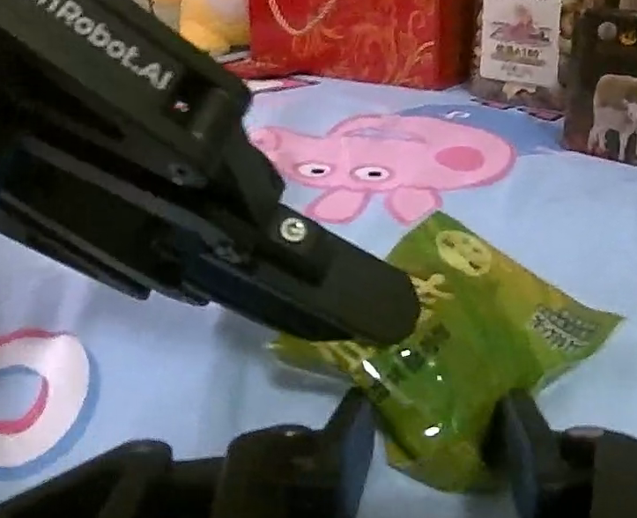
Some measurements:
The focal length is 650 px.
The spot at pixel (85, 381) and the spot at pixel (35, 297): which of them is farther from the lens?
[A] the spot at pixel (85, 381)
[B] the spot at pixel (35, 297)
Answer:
[B] the spot at pixel (35, 297)
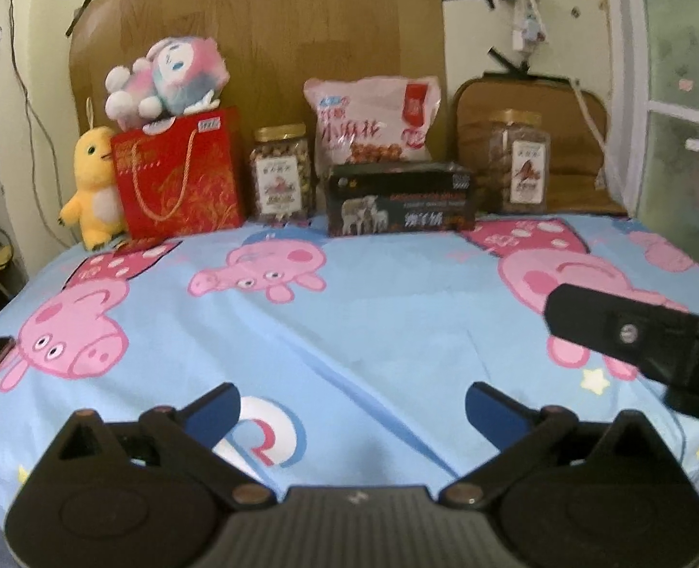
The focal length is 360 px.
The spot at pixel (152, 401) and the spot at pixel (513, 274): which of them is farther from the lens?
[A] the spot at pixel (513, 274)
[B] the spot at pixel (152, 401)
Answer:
[A] the spot at pixel (513, 274)
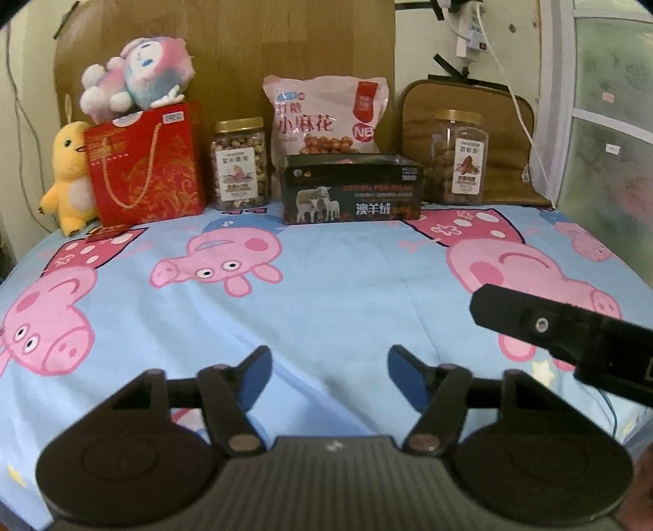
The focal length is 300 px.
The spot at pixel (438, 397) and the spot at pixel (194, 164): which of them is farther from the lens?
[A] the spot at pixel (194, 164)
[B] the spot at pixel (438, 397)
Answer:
[A] the spot at pixel (194, 164)
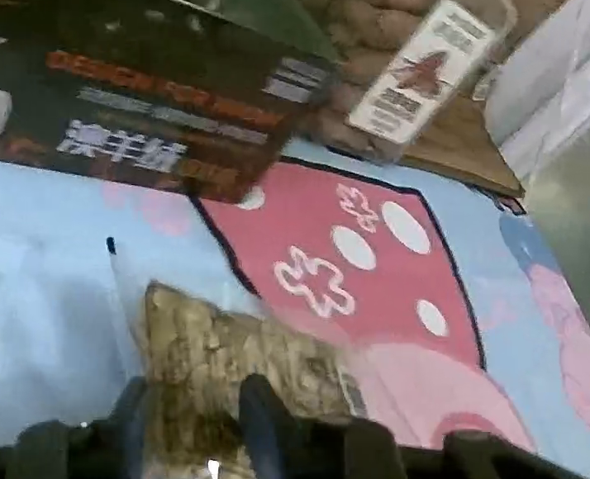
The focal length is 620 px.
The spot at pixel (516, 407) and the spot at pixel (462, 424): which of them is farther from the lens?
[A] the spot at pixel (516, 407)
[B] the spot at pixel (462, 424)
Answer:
[A] the spot at pixel (516, 407)
